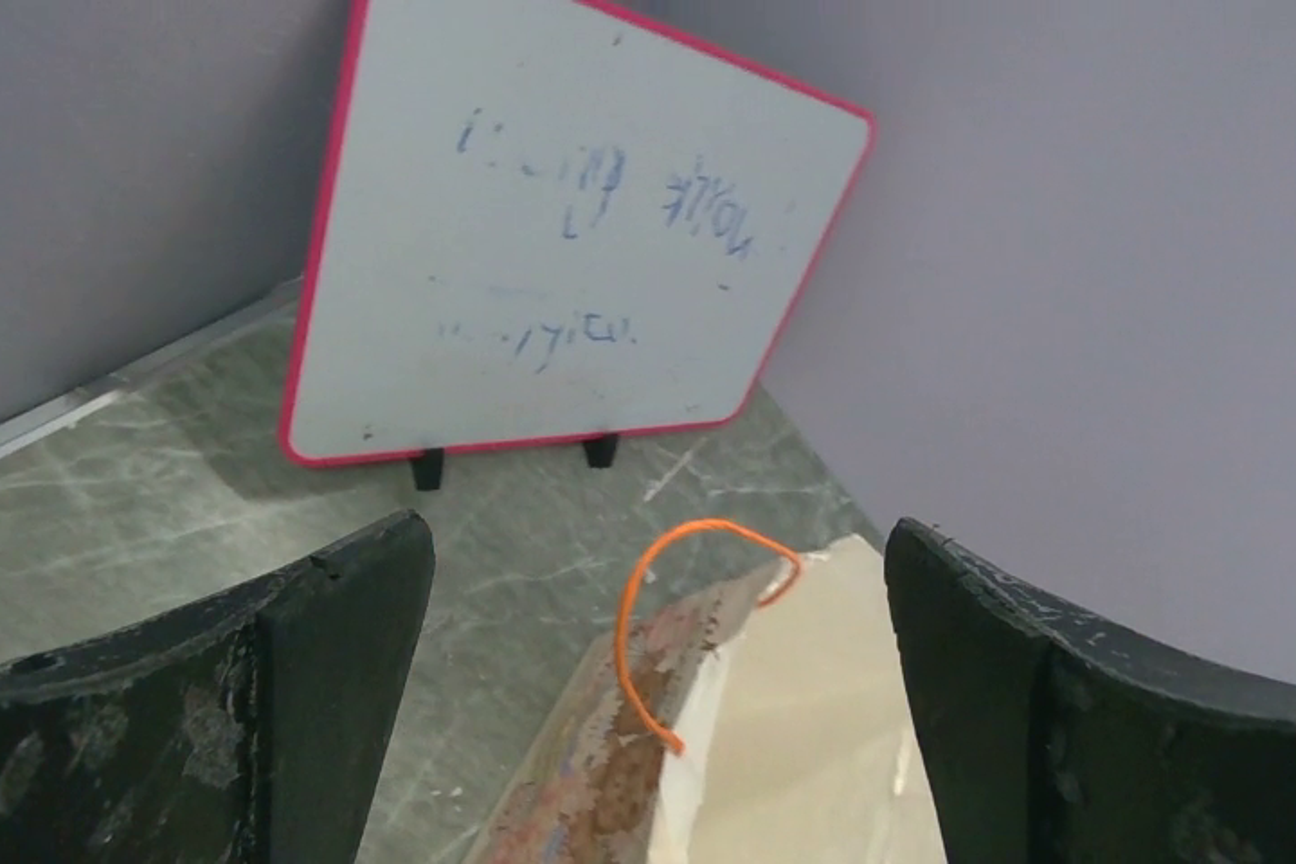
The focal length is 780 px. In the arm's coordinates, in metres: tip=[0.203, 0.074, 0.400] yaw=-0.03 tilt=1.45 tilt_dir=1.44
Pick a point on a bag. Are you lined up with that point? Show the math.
Bag: at (776, 778)
Where the gripper would land, going straight down: (229, 753)
Error right in the image: about 0.279 m
Error up in the image: about -0.002 m
Image right, in the arm's axes = (cos(yaw), sin(yaw)) = (cos(-0.03), sin(-0.03)) = (1.000, -0.030)
Image up, in the arm's axes = (-sin(yaw), cos(yaw)) = (0.030, 1.000)
Move = error right * image right + error up * image up = 0.279 * (1.000, -0.030) + (-0.002) * (0.030, 1.000) = (0.279, -0.010) m
New position = tip + move = (0.203, 0.074) + (0.279, -0.010) = (0.482, 0.064) m
Length of the move = sqrt(0.279^2 + (-0.010)^2) = 0.279 m
Lined up (within 0.02 m)? 0.279 >= 0.02, so no
